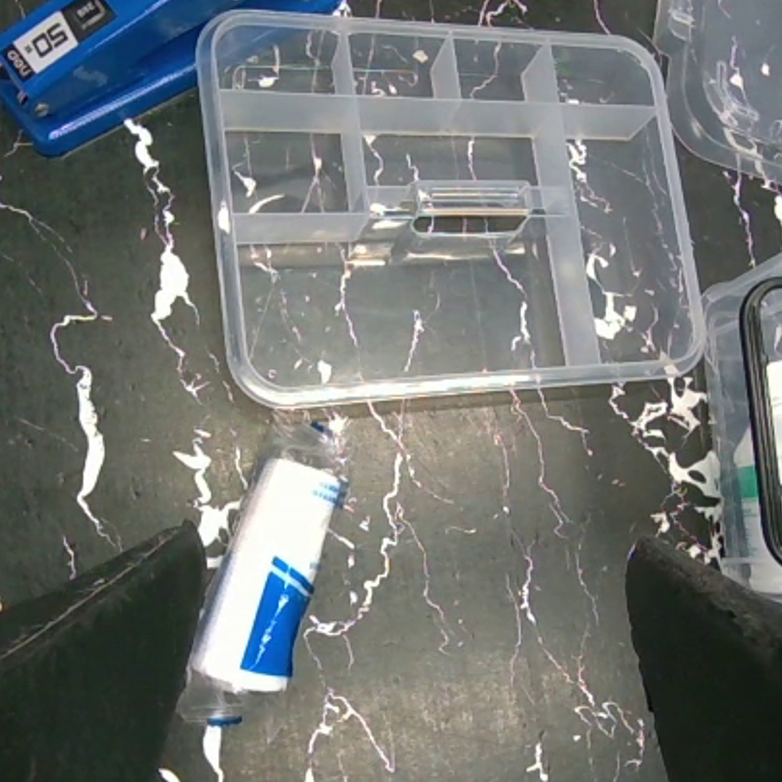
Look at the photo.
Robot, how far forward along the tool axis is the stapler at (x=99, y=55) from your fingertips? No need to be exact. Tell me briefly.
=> Roughly 194 millimetres ahead of the tips.
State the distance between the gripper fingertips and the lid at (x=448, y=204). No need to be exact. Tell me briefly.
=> 203 millimetres.
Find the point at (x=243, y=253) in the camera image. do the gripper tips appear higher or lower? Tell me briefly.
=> The gripper tips are lower in the camera image.
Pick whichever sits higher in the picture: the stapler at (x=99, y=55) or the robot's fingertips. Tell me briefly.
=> The stapler at (x=99, y=55) is higher in the picture.
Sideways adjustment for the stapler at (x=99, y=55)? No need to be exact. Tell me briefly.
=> About 112 millimetres left, I think.
